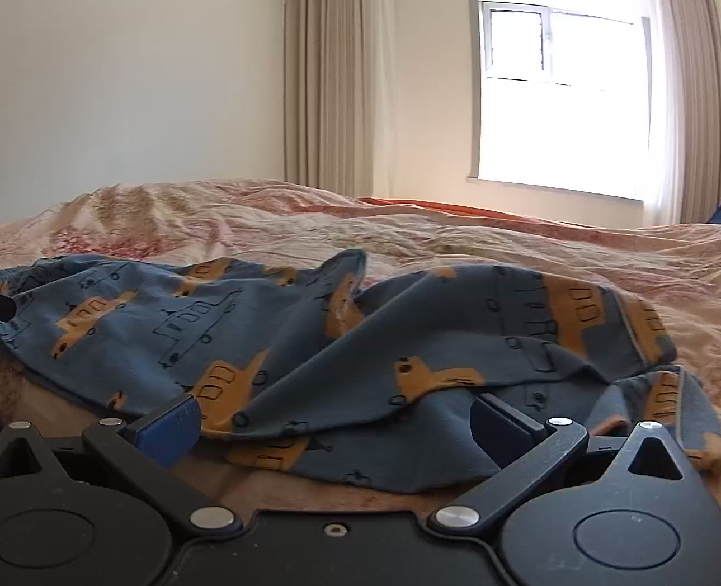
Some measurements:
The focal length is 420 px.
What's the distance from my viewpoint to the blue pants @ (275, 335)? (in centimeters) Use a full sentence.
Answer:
In camera coordinates, the blue pants @ (275, 335) has a depth of 27.9 centimeters.
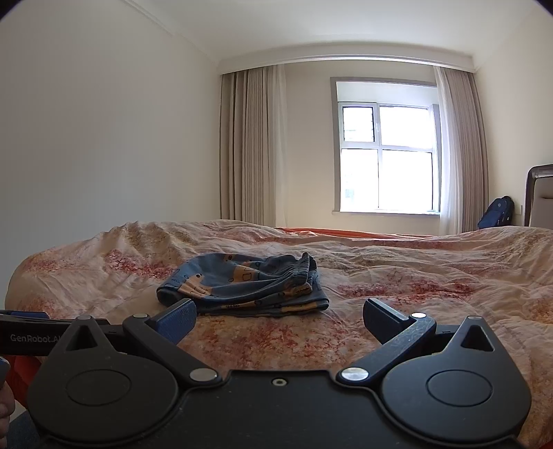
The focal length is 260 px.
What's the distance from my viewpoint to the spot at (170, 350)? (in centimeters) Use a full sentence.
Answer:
In camera coordinates, the spot at (170, 350) has a depth of 6.4 centimeters.
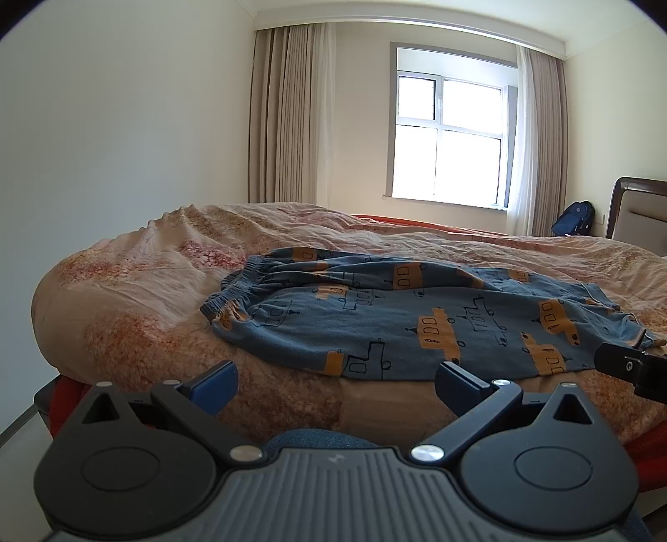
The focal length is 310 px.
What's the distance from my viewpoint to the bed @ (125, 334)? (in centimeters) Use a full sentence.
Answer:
In camera coordinates, the bed @ (125, 334) has a depth of 27.6 centimeters.
